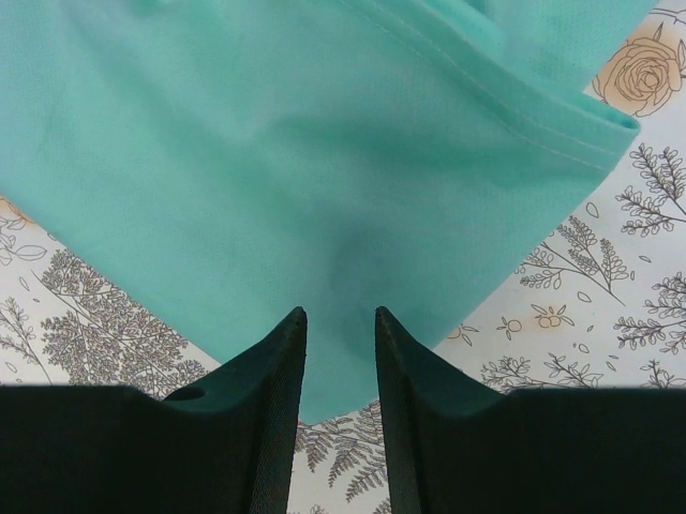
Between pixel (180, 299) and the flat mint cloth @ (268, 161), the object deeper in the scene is pixel (180, 299).
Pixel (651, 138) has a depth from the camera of 15.8 cm.
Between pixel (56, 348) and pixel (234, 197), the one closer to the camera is pixel (234, 197).
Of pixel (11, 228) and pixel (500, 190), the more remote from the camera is pixel (11, 228).
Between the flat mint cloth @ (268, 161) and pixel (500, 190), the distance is 9.4 cm.
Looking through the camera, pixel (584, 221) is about 17.0 cm away.
